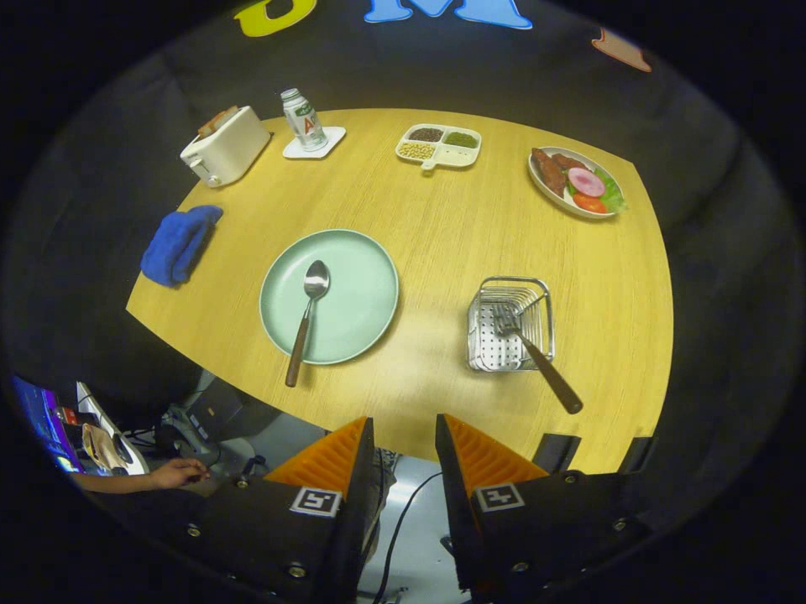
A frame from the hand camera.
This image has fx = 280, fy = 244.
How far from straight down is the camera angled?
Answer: roughly 20°
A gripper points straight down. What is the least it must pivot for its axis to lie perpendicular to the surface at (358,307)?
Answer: roughly 3°
